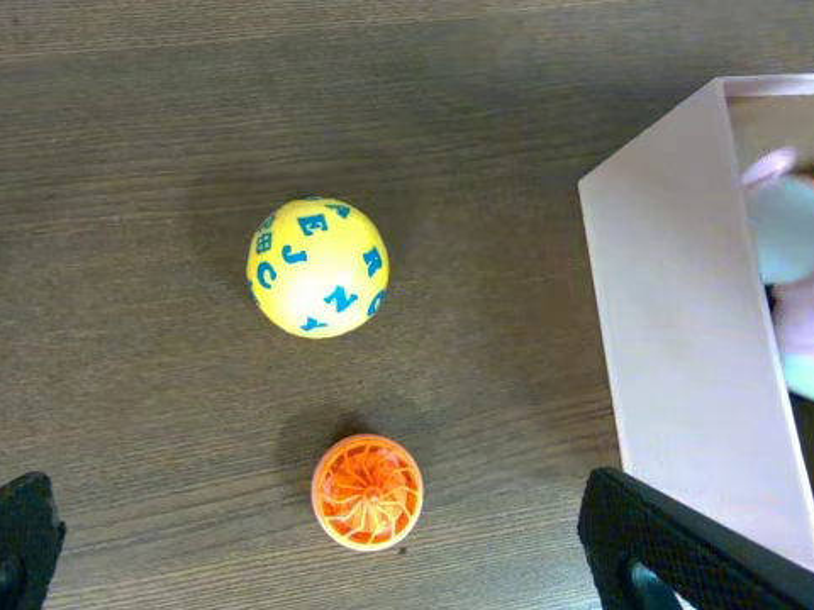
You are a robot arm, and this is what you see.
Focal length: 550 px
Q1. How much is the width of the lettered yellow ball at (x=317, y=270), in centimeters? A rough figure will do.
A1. ~6 centimeters

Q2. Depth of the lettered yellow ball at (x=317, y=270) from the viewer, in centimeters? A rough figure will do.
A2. ~23 centimeters

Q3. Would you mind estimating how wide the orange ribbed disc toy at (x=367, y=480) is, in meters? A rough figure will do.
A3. ~0.05 meters

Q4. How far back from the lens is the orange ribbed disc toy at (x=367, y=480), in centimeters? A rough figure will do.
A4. ~25 centimeters

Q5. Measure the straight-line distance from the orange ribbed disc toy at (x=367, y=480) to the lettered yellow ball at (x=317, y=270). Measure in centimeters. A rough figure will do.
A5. ~10 centimeters

